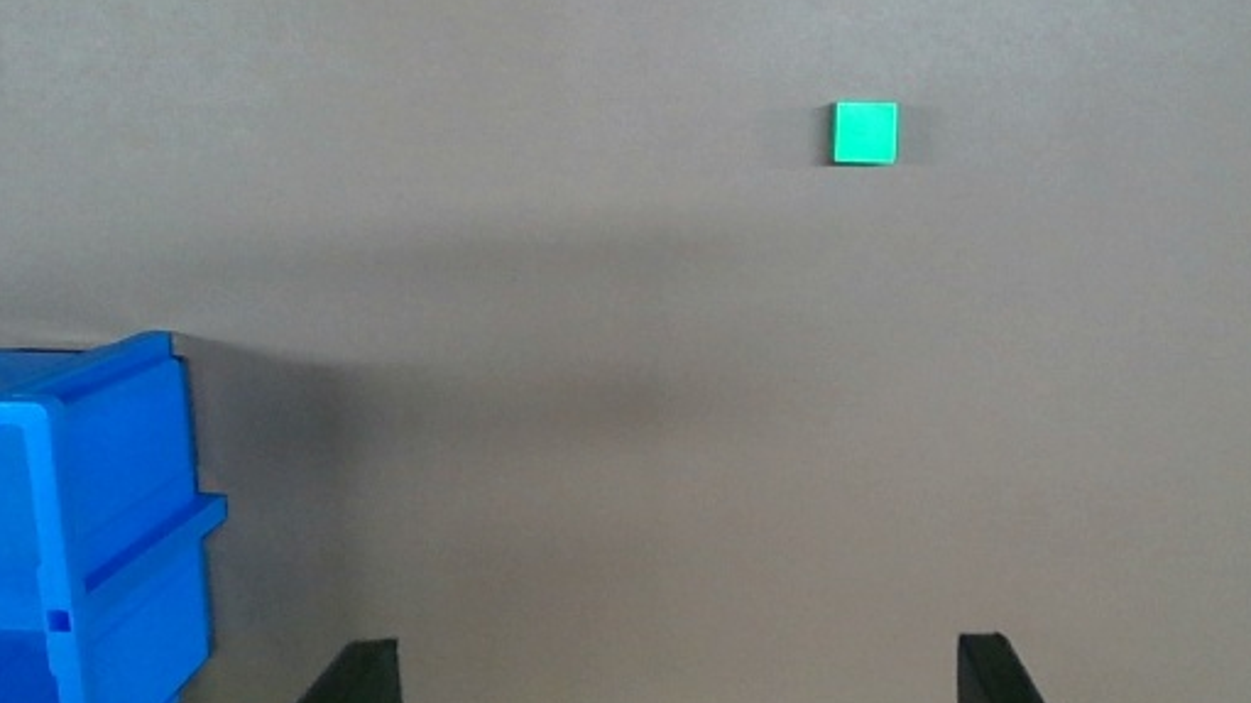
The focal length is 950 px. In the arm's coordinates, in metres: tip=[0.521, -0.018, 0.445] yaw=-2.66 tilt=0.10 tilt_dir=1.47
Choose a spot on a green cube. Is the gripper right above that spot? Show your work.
Green cube: pixel (865, 126)
Spot straight below the gripper: (757, 261)
Gap right in the picture ~ 0.065 m
Gap up in the picture ~ 0.083 m
Picture right, in the arm's axes = (cos(yaw), sin(yaw)) = (cos(-2.66), sin(-2.66)) = (-0.886, -0.463)
Picture up, in the arm's axes = (-sin(yaw), cos(yaw)) = (0.463, -0.886)
Move = gap right * picture right + gap up * picture up = 0.065 * (-0.886, -0.463) + 0.083 * (0.463, -0.886) = (-0.019, -0.104) m
Goal = tip + move = (0.521, -0.018) + (-0.019, -0.104) = (0.502, -0.122) m
Length of the move = sqrt((-0.019)**2 + (-0.104)**2) = 0.106 m
Lined up (within 0.02 m)? 0.106 >= 0.02, so no
